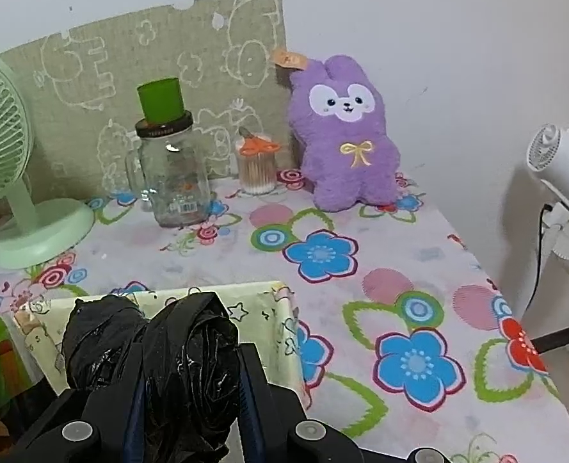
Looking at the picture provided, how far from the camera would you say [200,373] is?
9.3cm

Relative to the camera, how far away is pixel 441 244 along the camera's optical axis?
1.455 ft

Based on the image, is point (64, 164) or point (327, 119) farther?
point (64, 164)

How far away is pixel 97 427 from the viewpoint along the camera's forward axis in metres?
0.070

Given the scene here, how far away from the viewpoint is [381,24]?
53.8cm

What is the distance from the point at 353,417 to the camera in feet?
0.877

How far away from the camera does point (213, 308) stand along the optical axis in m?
0.119

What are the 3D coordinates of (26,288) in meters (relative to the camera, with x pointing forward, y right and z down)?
(0.409, -0.316, 0.069)

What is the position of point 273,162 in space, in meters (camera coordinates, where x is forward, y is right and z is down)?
(0.556, -0.014, -0.098)

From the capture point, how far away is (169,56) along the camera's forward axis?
0.520 metres

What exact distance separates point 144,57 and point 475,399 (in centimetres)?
57.6

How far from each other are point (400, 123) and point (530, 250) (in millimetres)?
498

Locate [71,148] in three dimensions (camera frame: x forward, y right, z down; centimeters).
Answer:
(56.1, -33.7, -14.0)

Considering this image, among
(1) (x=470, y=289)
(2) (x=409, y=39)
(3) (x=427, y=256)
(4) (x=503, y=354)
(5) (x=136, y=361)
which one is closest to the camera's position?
(5) (x=136, y=361)

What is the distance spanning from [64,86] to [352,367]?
0.549 metres

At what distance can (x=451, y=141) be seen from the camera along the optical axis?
2.151 feet

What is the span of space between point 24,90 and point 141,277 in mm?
376

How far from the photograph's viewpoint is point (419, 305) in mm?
363

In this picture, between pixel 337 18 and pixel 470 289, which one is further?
pixel 337 18

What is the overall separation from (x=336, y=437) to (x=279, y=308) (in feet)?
0.531

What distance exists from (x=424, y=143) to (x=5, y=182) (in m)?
0.641

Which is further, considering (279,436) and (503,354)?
(503,354)

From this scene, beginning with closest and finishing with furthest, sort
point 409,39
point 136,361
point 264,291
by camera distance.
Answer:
point 136,361 < point 264,291 < point 409,39
